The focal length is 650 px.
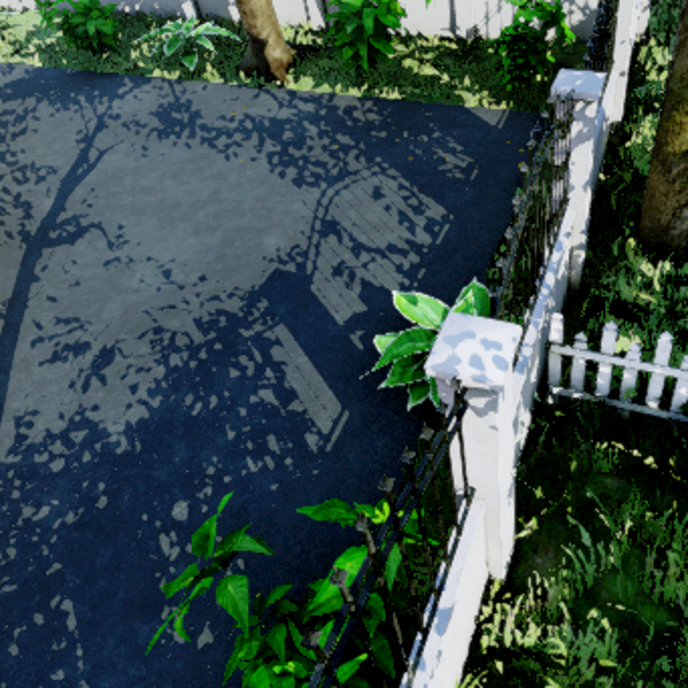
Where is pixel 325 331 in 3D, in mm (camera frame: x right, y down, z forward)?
(-163, -173, 7415)

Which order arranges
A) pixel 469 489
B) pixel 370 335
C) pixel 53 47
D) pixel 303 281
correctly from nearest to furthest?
pixel 469 489
pixel 370 335
pixel 303 281
pixel 53 47

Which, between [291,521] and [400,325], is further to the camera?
[400,325]

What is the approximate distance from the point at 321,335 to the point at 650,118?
18.8ft

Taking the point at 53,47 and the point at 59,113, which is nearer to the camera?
the point at 59,113

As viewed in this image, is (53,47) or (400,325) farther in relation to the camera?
(53,47)

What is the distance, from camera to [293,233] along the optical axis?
28.7 feet

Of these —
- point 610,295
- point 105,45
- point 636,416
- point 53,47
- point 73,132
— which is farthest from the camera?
point 53,47

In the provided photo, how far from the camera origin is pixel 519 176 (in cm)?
876

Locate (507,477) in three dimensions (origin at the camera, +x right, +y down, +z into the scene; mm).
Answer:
(1120, 877, 4400)

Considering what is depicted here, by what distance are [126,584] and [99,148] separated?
7.86 meters

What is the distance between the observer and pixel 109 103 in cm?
1248

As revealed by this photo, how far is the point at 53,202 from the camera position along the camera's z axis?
10291 millimetres

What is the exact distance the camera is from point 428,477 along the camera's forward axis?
3.20m

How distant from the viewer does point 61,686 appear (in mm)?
5515

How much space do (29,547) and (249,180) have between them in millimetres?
5583

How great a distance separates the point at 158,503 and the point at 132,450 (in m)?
0.71

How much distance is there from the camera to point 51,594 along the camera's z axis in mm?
6025

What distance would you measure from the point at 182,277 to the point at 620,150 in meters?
6.10

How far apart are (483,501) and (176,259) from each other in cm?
582

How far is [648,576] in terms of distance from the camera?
16.0ft

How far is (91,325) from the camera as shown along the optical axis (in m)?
8.21

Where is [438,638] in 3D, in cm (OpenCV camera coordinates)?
(57, 164, 390)
